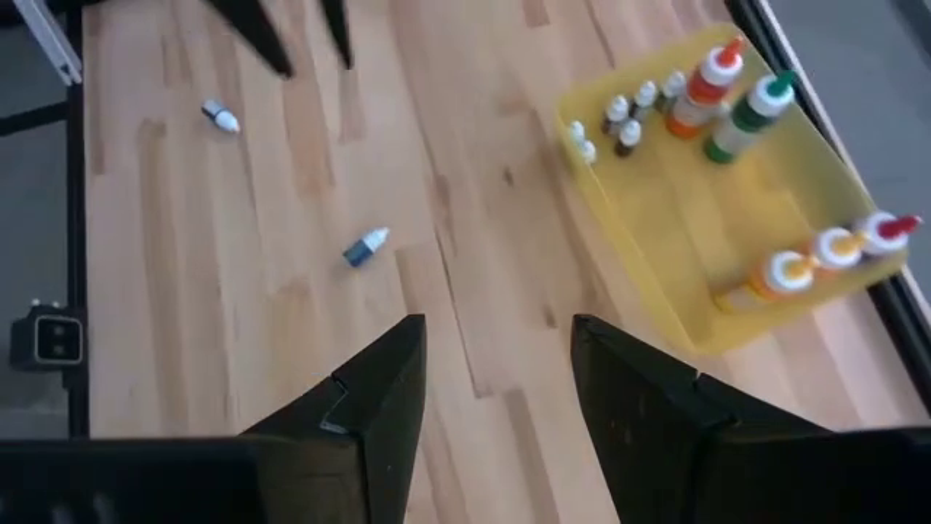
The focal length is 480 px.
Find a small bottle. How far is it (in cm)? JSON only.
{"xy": [767, 101], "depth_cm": 37.0}
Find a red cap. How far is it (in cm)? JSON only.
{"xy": [893, 227], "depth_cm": 32.8}
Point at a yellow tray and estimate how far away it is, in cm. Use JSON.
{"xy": [696, 216], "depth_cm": 44.7}
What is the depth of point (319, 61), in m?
0.531
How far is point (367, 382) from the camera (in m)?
0.073
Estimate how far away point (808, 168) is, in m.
0.433
